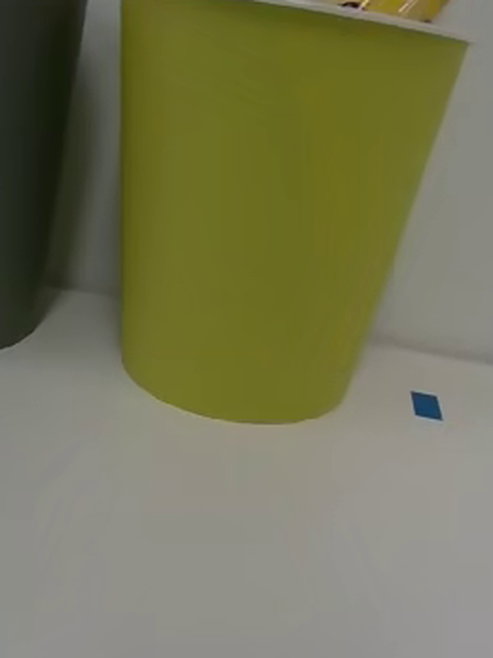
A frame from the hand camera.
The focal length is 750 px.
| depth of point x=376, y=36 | 35 centimetres |
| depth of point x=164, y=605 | 29 centimetres |
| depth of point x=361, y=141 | 38 centimetres |
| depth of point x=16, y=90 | 42 centimetres |
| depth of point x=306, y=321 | 43 centimetres |
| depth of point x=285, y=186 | 38 centimetres |
